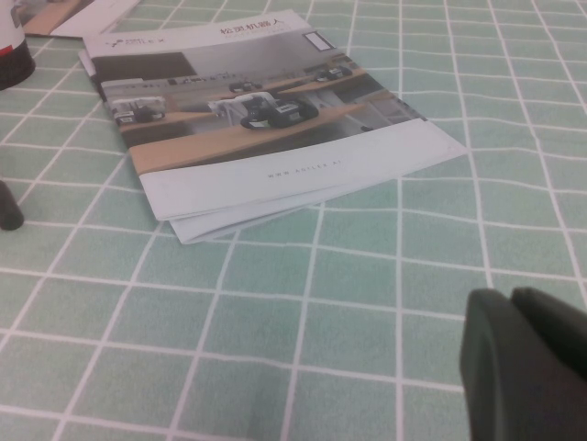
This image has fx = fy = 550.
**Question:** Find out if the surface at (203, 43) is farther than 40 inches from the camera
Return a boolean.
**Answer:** False

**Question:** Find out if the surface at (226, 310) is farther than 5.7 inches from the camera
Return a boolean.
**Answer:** True

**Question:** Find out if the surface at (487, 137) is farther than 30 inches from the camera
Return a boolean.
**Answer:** False

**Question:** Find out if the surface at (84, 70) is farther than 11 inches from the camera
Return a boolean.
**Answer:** True

